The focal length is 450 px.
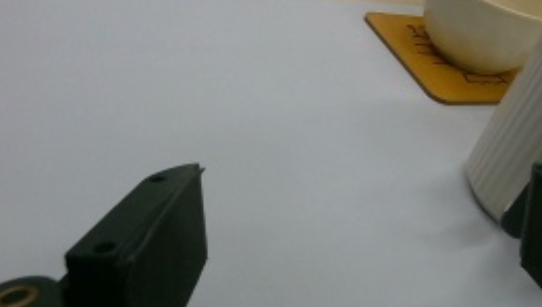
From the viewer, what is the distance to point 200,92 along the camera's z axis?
0.280 metres

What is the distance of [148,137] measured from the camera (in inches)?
9.54

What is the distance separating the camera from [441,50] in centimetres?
37.1

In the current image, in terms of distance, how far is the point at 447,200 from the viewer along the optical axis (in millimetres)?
246

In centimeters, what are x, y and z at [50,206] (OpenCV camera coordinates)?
(-9.2, 2.2, 20.2)

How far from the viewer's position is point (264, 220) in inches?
8.42

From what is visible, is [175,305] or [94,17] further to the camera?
[94,17]

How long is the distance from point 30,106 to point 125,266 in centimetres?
20.7

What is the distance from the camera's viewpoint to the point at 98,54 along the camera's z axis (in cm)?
29.0

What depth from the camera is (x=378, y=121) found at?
0.960ft

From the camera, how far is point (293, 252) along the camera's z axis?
0.666 ft

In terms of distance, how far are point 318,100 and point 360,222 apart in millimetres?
104

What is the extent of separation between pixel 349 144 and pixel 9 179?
0.562 ft

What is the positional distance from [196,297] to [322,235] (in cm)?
6.5

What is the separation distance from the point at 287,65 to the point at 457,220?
0.527 feet

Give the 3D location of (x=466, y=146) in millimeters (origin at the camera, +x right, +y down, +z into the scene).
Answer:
(131, -5, 290)

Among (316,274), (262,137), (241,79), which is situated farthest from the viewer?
(241,79)

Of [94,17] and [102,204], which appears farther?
[94,17]

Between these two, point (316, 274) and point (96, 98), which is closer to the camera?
point (316, 274)

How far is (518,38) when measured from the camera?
1.044 ft

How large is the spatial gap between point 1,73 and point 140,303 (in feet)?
0.771

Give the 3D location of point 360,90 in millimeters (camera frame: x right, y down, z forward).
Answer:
(64, -45, 317)

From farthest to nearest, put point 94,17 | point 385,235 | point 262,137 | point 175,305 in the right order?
point 94,17 → point 262,137 → point 385,235 → point 175,305
